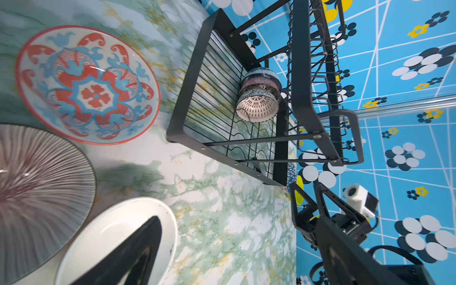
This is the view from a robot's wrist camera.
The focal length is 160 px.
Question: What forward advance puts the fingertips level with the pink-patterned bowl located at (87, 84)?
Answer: 14.9 centimetres

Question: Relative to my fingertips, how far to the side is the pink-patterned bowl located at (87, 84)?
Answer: left: 19.1 centimetres

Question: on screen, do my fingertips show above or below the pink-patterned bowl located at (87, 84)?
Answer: below

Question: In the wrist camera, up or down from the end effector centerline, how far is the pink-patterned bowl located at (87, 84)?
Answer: up: 4.9 centimetres

